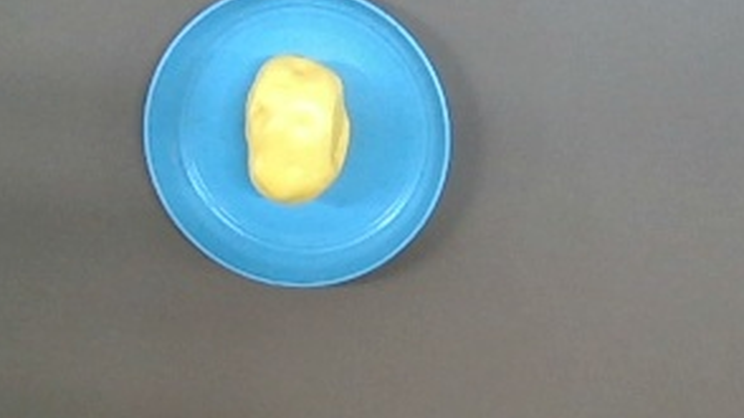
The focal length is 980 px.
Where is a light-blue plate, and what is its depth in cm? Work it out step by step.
Position in the image: (327, 239)
Endpoints: (145, 134), (449, 134)
Size in the image = 449 − 145 = 304 px
Physical size ≈ 19.6 cm
Distance from the camera = focal length × physical size / size in the image = 980 × 19.6 / 304 = 63.2 cm
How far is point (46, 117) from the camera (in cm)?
65.5
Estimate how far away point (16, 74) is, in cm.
65.1
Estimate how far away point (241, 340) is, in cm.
67.5
